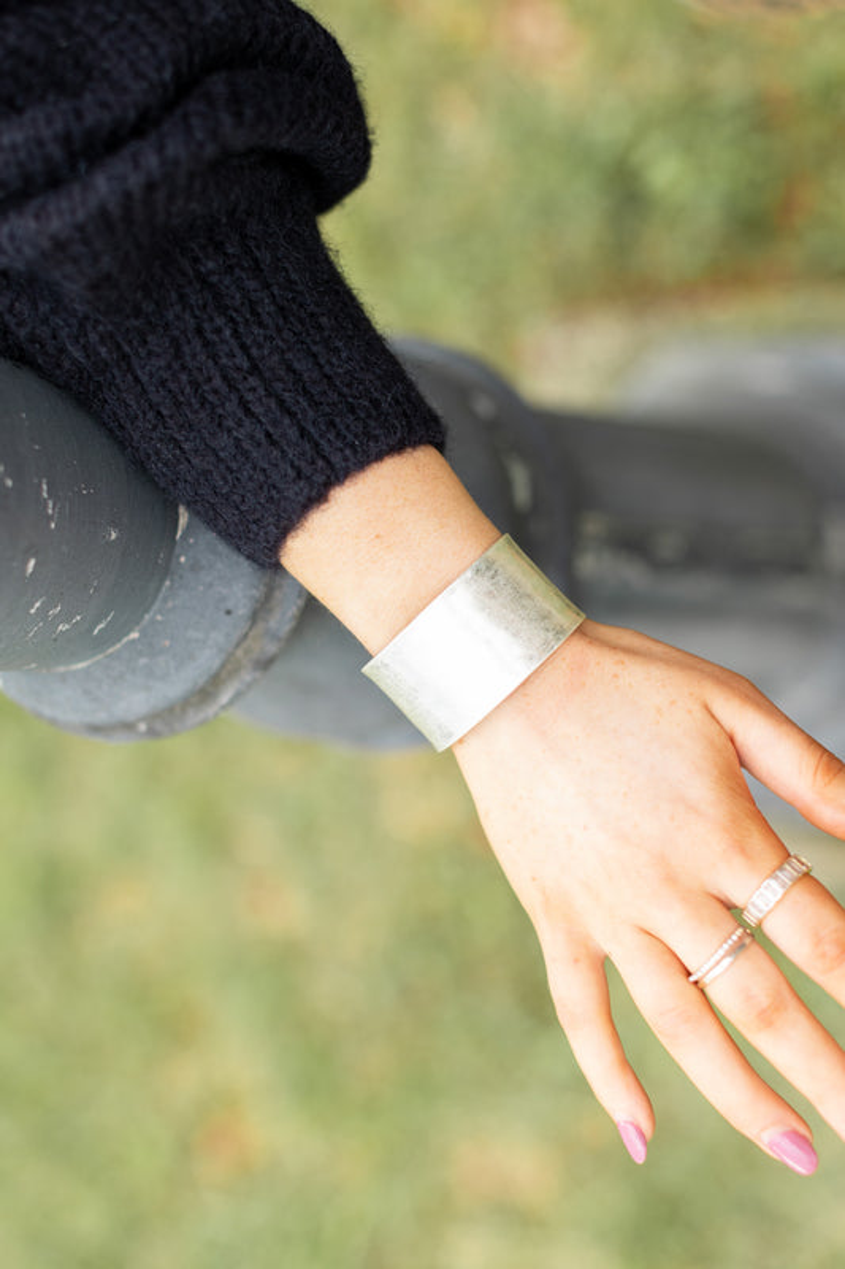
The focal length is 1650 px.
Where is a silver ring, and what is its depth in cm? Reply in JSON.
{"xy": [774, 889], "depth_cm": 45.7}
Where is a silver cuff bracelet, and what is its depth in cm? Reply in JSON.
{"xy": [474, 644], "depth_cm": 45.8}
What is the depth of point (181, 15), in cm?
40.6
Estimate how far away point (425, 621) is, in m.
0.456
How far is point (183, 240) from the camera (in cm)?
42.8
